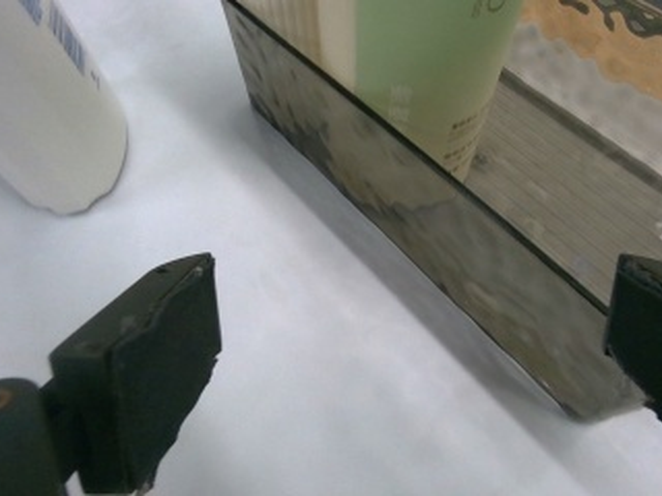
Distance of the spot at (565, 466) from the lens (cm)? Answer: Roughly 17.4 cm.
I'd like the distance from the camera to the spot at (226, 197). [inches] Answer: Roughly 9.9 in.
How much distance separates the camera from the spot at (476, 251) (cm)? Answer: Roughly 16.6 cm.
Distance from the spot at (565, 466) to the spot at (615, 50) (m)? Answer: Roughly 0.208 m.
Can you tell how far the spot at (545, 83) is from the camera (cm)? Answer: Roughly 27.1 cm.
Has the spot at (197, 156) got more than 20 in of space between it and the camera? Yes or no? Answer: No.
